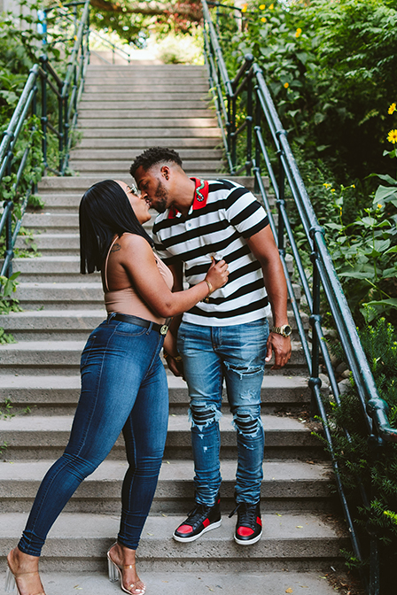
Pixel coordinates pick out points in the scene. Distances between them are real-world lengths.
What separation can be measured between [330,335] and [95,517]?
5.32 ft

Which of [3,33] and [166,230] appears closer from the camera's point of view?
[166,230]

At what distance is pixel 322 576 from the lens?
3.01 m

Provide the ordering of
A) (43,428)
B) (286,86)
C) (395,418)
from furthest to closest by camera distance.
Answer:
(286,86)
(43,428)
(395,418)

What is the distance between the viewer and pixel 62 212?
532 cm

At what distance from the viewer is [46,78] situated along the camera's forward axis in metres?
5.63

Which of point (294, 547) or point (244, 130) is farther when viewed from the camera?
point (244, 130)

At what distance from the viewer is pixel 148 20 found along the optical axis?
19.1 m

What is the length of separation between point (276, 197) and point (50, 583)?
2.77 meters

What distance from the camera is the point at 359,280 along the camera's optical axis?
4.28 meters

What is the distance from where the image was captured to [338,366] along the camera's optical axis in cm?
392

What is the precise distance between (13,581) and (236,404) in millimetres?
1078

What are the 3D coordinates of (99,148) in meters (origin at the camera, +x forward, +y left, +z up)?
(6.43, 0.93, 1.41)

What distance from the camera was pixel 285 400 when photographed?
3780mm

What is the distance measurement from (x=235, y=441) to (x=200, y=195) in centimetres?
135

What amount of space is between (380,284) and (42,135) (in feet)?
9.99

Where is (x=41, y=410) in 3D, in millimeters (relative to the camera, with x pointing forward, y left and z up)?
(3692, 833, -594)

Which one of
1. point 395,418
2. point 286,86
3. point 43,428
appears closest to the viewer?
point 395,418

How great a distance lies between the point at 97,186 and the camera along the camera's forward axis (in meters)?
2.56

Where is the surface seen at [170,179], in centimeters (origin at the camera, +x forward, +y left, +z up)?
(273, 11, 47)

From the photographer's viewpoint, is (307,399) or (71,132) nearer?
(307,399)

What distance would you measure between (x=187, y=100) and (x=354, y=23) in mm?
2802

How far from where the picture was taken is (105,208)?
8.21 feet
